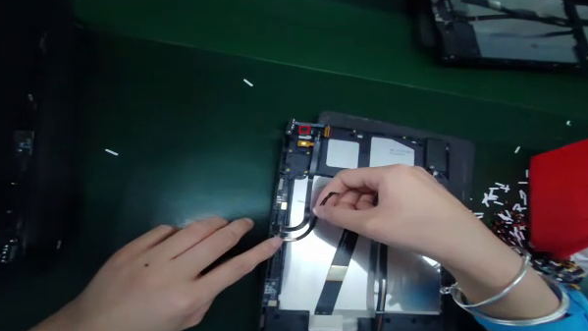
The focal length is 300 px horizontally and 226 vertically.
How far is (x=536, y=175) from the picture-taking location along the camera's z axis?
0.983 feet

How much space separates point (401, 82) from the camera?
31.4cm

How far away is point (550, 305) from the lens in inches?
6.30

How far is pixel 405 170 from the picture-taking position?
0.621 feet

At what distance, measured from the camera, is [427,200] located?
17.6 centimetres

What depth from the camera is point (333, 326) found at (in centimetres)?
20.1

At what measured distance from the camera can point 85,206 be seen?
22.1 centimetres

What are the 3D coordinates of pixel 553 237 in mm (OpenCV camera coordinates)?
(226, 83, 259)

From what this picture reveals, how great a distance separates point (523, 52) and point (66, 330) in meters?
0.503

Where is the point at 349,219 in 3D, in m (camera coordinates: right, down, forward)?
(0.035, 0.046, 0.190)

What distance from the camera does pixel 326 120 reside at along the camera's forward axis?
0.899 ft

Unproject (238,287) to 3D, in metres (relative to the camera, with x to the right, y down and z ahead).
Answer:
(-0.041, 0.117, 0.205)

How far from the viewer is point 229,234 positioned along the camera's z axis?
0.626 ft

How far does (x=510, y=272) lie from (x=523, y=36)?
13.97 inches
